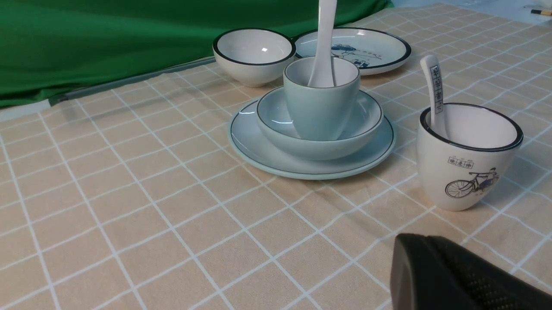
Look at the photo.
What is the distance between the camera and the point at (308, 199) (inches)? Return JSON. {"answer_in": 14.0}
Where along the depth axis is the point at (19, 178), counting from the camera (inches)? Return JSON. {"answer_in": 15.2}
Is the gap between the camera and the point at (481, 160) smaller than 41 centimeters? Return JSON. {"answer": true}
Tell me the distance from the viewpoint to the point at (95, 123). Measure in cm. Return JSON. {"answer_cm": 47.0}
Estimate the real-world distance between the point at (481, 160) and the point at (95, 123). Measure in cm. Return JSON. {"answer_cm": 41.3}
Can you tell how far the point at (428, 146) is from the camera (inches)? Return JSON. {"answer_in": 12.2}
